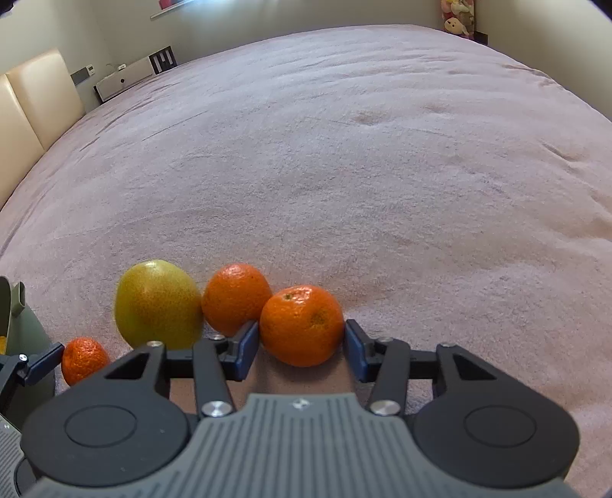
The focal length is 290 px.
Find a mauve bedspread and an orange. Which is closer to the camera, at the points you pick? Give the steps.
Mauve bedspread: pixel (411, 172), depth ≈ 24.1 cm
Orange: pixel (302, 320), depth ≈ 12.5 cm
Depths: 12.5 < 24.1
Closer: orange
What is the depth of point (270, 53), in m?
0.726
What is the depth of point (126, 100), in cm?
87.7
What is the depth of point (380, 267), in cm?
18.7
